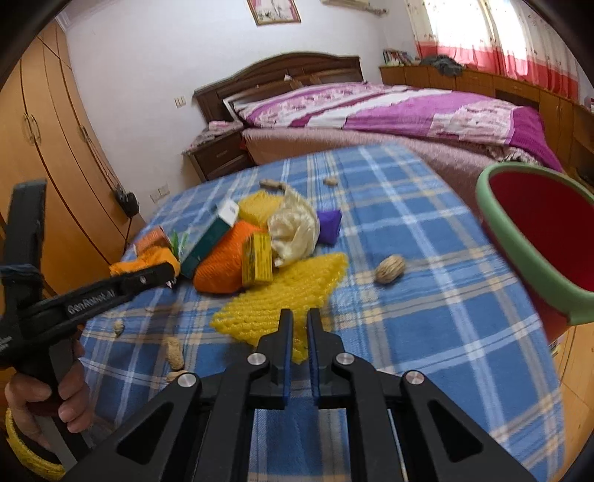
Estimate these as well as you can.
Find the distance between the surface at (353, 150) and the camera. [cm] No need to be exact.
41 centimetres, roughly.
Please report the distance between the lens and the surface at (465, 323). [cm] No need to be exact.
About 13 centimetres from the camera.
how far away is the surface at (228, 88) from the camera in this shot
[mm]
1546 millimetres, roughly.
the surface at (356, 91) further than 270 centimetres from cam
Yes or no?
no
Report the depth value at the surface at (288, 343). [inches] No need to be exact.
It's roughly 4 inches from the lens.
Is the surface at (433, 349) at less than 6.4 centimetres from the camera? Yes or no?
no
